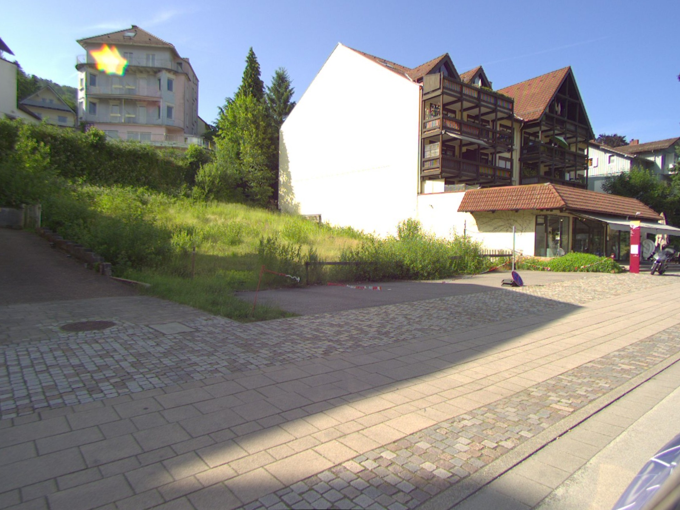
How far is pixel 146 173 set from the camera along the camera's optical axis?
37127mm

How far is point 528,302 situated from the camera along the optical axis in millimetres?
10807

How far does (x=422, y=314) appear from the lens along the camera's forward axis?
884 cm

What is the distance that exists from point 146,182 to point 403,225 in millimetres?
24193

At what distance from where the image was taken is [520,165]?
128 ft

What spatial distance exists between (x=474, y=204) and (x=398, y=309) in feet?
65.2

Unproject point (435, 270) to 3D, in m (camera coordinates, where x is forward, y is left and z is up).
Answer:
(17.94, -4.01, -0.61)

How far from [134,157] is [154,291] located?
31.5 m

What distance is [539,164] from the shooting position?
40.6 meters

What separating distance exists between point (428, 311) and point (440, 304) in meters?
1.02

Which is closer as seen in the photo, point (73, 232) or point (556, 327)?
point (556, 327)

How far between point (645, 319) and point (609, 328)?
1.78m

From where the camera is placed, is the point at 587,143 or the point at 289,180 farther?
the point at 587,143

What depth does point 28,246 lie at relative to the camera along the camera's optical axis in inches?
603

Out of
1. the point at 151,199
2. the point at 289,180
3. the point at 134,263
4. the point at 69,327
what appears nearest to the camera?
the point at 69,327

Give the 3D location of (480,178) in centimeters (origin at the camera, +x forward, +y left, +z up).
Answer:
(3370, -1109, 580)

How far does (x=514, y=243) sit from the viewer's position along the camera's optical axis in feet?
86.9

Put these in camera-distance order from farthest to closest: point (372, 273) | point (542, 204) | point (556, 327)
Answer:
point (542, 204)
point (372, 273)
point (556, 327)

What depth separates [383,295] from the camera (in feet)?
37.6

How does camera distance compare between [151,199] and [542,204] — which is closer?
[542,204]

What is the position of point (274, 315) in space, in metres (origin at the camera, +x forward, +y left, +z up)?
(7.99, 1.25, -1.10)

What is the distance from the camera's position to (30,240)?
16.4m

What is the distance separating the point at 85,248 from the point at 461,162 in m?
25.4
